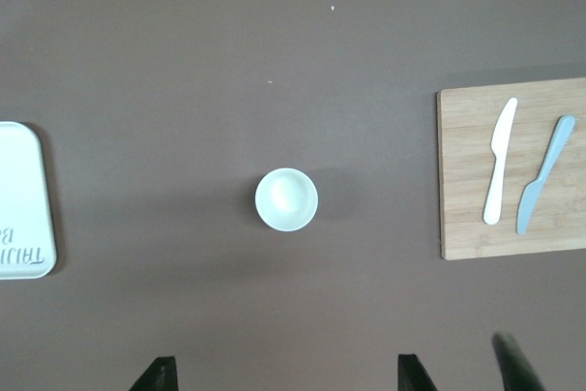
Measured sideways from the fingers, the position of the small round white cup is 1.8 centimeters to the left.
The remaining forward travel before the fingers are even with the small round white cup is 31.6 centimeters.
